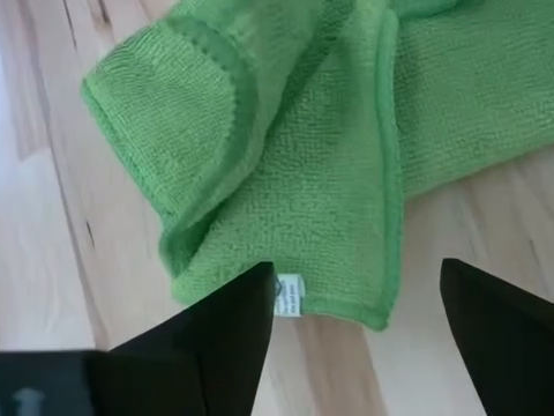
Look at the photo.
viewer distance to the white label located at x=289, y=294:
12.7 centimeters
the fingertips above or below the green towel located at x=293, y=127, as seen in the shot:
below
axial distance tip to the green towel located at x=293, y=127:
3.6 centimeters
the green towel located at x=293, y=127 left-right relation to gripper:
left
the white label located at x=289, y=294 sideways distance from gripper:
left by 2.1 centimeters
